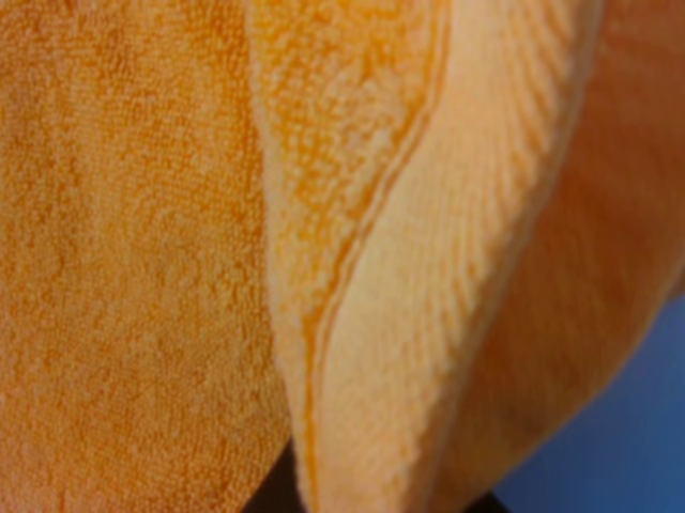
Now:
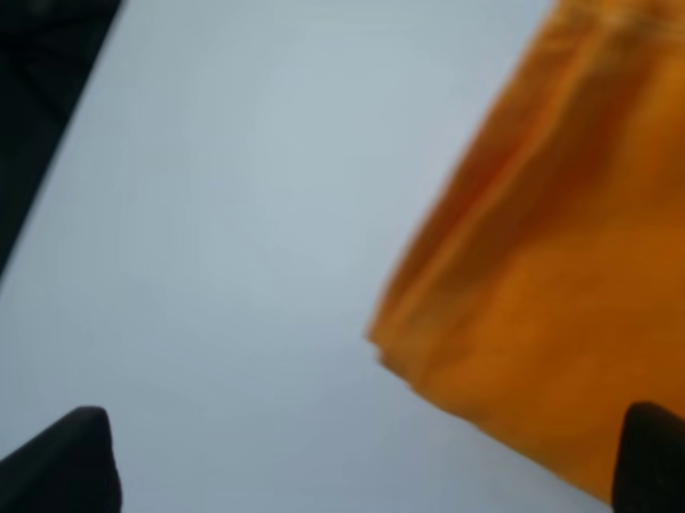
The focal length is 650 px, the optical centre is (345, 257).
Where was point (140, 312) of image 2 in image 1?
out of view
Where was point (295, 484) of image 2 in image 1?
out of view
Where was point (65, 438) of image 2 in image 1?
on the gripper
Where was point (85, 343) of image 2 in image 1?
out of view
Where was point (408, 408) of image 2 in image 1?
out of view
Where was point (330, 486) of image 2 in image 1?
out of view
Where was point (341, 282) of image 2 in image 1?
out of view
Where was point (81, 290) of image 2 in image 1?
out of view
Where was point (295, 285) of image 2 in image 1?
out of view
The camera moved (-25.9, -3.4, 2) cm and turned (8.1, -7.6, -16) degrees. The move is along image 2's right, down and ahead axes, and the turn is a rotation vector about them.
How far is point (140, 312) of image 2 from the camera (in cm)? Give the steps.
Match in image 1: out of view, so can't triangulate
Depth ~ 48.7 cm
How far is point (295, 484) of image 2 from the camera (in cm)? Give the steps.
Match in image 1: out of view, so can't triangulate
Depth ~ 37.1 cm
